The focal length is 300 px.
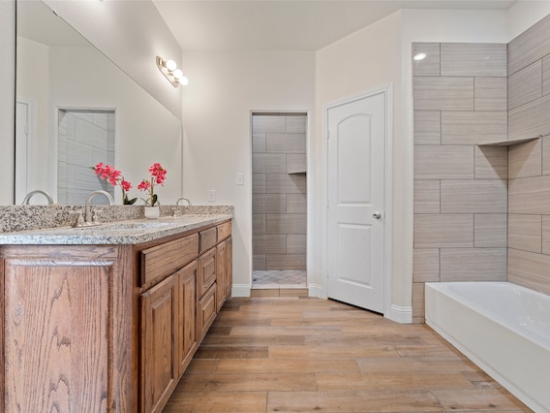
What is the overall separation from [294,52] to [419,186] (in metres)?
1.82

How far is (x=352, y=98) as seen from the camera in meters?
2.68

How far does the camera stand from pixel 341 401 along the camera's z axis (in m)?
1.43

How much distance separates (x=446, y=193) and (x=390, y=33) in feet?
4.53

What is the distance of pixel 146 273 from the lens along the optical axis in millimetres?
1072

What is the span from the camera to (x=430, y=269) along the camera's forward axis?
2.36m

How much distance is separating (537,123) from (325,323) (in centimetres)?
211

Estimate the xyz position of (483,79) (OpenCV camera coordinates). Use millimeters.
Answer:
(1668, -1009, 2342)

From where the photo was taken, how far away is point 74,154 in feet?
4.91

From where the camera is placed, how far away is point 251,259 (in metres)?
3.07

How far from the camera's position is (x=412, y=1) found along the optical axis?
2269 millimetres

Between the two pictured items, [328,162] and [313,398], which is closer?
[313,398]

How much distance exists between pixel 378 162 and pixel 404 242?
70 centimetres

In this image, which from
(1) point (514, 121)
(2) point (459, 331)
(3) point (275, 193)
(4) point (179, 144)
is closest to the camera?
(2) point (459, 331)

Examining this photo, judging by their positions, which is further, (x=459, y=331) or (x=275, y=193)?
(x=275, y=193)

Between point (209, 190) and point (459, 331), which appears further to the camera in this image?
point (209, 190)

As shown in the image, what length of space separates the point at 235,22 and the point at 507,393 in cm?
314

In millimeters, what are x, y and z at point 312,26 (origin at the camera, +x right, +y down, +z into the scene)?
(329, -1574, 2615)

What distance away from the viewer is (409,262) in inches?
93.2

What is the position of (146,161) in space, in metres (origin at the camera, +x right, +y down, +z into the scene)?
(-0.96, -0.34, 2.27)

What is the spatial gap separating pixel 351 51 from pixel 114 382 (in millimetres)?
2896

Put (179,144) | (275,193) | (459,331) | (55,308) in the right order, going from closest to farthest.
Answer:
(55,308)
(459,331)
(179,144)
(275,193)

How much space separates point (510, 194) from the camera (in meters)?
2.31
